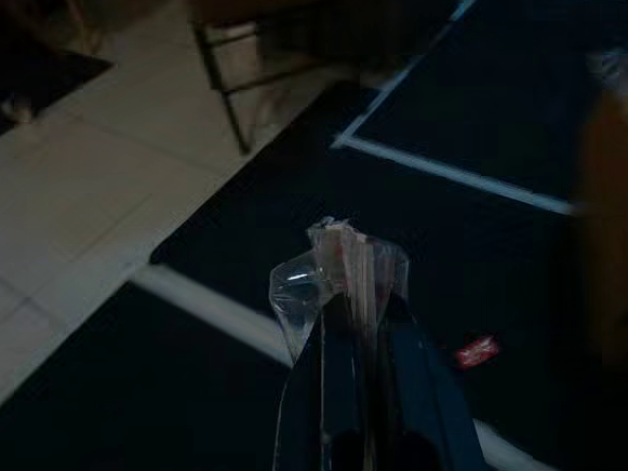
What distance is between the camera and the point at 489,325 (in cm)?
84.4

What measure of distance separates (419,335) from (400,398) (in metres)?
0.017

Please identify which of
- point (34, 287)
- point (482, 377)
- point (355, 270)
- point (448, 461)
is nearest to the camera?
point (448, 461)

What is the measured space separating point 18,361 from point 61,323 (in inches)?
4.26

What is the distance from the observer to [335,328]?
0.275ft

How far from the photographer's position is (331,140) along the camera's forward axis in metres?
1.283

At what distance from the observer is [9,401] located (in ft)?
3.009

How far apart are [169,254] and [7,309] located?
405 mm

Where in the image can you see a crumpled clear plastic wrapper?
(336, 269)

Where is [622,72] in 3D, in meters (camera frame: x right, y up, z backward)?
(0.538, 0.284, -0.755)

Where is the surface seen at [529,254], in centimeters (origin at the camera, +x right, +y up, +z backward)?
(46.2, -4.1, -93.1)

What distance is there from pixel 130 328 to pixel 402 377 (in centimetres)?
100.8

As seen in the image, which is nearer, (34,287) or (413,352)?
(413,352)

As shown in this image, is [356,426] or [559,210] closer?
[356,426]

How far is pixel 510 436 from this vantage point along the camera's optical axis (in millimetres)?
721

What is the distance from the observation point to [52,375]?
935 mm

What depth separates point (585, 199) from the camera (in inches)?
35.12

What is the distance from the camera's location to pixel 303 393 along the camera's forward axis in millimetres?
72
